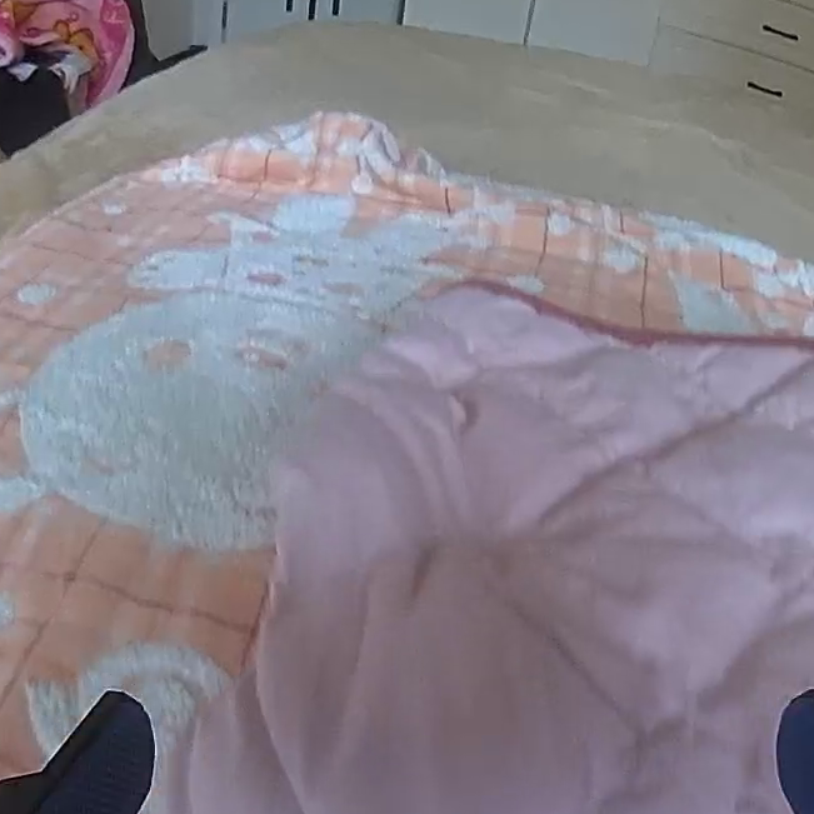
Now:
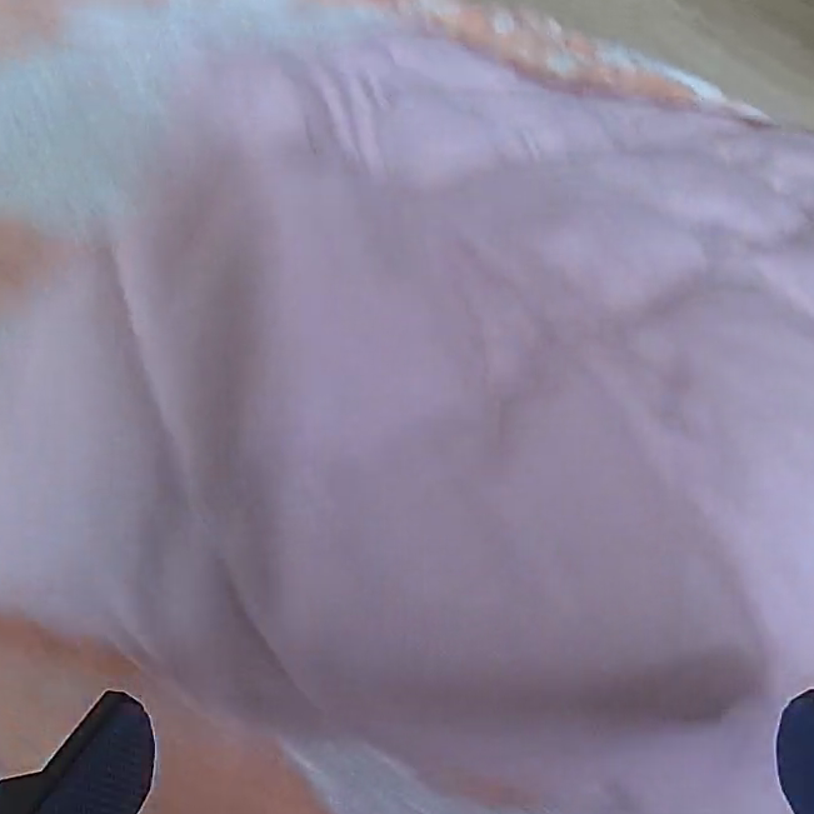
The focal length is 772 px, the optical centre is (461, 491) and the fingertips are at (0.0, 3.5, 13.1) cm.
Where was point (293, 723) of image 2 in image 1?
out of view
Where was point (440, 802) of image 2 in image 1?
out of view
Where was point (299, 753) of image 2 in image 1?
out of view
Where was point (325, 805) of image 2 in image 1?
out of view
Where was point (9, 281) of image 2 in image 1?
[125, 594]
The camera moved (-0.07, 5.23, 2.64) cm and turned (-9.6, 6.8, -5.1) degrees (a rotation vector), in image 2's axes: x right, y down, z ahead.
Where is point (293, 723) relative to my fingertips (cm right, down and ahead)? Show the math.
In image 1: out of view, so can't triangulate
Estimated depth ≈ 14.7 cm
Right of the camera ≈ -3.4 cm
Down from the camera ≈ 4.6 cm
From the fingertips = (right, down, depth) - fingertips = (-3.4, 4.6, 14.7) - (0.0, 3.5, 13.1) = (-3.4, 1.1, 1.6) cm
Between the fingers? maybe
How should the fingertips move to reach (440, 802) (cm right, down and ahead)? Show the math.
In image 1: out of view, so can't triangulate
Estimated depth ≈ 14.8 cm
Right of the camera ≈ -0.4 cm
Down from the camera ≈ 6.3 cm
From the fingertips = (right, down, depth) - fingertips = (-0.4, 6.3, 14.8) - (0.0, 3.5, 13.1) = (-0.4, 2.8, 1.7) cm
Between the fingers? no
